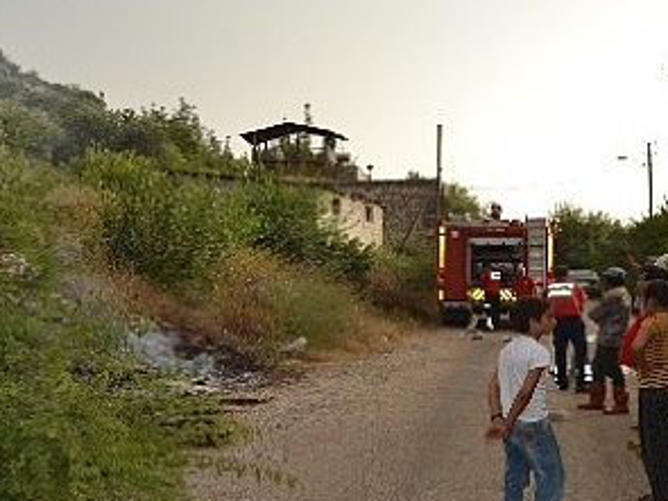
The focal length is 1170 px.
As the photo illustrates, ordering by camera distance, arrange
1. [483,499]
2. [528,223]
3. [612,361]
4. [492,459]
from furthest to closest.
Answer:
1. [528,223]
2. [612,361]
3. [492,459]
4. [483,499]

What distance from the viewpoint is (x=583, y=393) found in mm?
15163

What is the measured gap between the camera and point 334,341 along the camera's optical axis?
20.7m

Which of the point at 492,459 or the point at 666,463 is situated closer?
the point at 666,463

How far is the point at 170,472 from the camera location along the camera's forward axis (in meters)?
6.72

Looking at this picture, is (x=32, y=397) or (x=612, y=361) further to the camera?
(x=612, y=361)

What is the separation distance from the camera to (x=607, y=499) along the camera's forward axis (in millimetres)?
8673

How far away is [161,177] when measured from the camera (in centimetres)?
2033

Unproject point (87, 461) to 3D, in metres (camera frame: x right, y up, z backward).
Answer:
(-1.30, -1.11, -6.14)

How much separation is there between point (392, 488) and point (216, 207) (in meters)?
12.5

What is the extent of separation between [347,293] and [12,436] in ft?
65.3

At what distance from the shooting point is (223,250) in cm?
1968

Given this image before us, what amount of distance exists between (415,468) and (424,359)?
35.5ft

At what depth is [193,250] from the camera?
1870cm

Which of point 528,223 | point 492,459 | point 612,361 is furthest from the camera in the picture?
point 528,223

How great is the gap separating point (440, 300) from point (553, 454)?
2232 cm

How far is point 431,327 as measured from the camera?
30101mm

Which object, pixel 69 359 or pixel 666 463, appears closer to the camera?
pixel 69 359

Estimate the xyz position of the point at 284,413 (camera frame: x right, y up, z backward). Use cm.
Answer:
(-56, -183, -1310)

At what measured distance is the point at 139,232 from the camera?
1866 centimetres

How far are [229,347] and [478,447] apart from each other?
21.6 ft

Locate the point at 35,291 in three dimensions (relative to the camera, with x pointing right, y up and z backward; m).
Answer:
(-1.78, -0.24, -6.94)

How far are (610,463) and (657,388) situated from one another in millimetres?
2176
